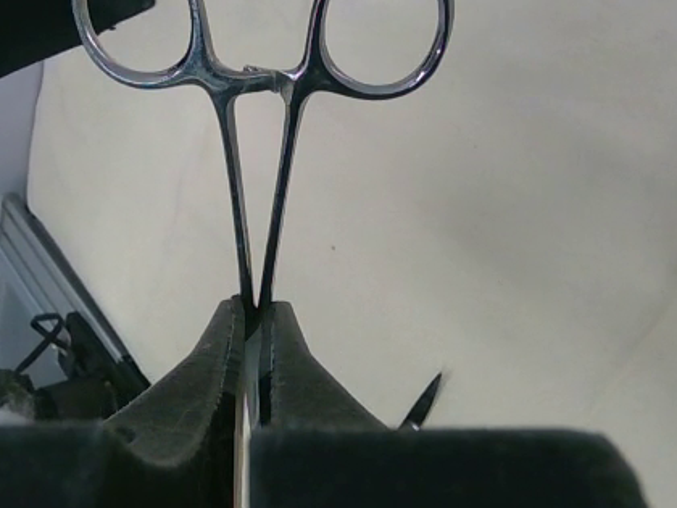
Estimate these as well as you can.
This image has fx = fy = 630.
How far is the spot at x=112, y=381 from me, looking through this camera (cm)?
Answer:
56.0
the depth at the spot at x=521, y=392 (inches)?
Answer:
12.2
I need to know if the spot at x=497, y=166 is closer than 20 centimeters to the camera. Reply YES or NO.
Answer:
NO
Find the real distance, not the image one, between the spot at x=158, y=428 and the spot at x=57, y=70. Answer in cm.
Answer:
59.7
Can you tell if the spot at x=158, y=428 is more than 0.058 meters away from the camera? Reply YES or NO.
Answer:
YES
